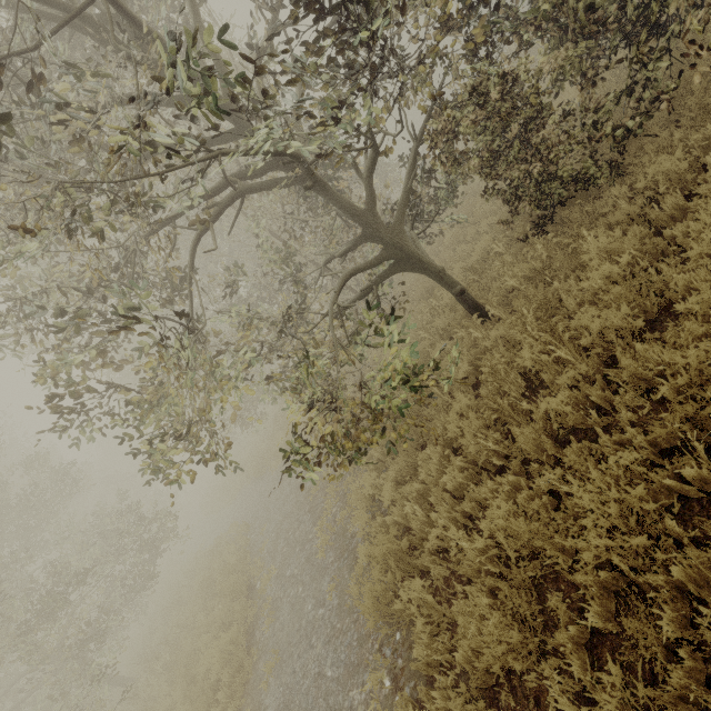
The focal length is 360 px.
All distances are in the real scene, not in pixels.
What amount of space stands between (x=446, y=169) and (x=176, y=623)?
14782 millimetres

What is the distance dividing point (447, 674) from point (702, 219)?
5.22 meters

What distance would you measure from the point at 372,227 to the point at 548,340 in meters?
3.45

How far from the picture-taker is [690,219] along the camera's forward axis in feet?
13.3

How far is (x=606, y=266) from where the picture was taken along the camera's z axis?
165 inches

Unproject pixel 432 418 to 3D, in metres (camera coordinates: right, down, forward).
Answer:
(1.36, 1.11, 6.27)

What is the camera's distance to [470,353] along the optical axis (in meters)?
6.67

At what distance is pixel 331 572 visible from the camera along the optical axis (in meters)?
6.59

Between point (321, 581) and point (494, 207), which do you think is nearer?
point (321, 581)

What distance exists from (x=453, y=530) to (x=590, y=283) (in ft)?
11.2

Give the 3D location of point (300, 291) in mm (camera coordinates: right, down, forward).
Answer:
(-1236, -1435, 7988)

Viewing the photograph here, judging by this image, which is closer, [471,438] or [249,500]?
[471,438]

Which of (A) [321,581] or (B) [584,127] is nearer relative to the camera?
(B) [584,127]

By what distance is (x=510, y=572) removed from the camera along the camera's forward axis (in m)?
3.59

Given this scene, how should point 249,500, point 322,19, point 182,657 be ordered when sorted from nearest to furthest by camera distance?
point 322,19, point 182,657, point 249,500

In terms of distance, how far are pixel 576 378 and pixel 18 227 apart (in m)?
5.22

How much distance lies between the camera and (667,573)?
253 cm

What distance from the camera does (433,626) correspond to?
390 centimetres

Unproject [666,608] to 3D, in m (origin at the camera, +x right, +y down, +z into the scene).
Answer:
(2.07, 1.68, 2.37)

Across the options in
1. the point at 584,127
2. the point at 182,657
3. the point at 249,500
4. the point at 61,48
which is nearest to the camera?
the point at 61,48

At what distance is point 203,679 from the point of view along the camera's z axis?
7.80 m

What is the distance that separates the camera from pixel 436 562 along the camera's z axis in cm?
449

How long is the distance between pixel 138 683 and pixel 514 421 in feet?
48.1
